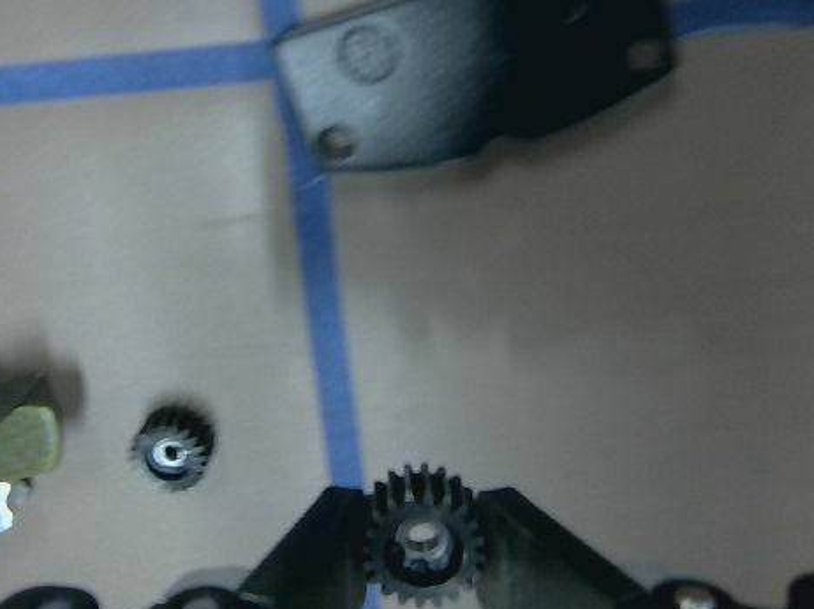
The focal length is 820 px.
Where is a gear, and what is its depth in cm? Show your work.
Position in the image: (425, 497)
Edge pixels: (367, 534), (481, 534)
Size in pixels = 481 - 367 = 114 px
True size ≈ 1.9 cm
Depth = focal length * true size / size in pixels = 820 * 1.9 / 114 = 13.7 cm
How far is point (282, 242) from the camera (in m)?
0.22
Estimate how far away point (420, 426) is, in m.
0.23
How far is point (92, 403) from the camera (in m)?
0.23
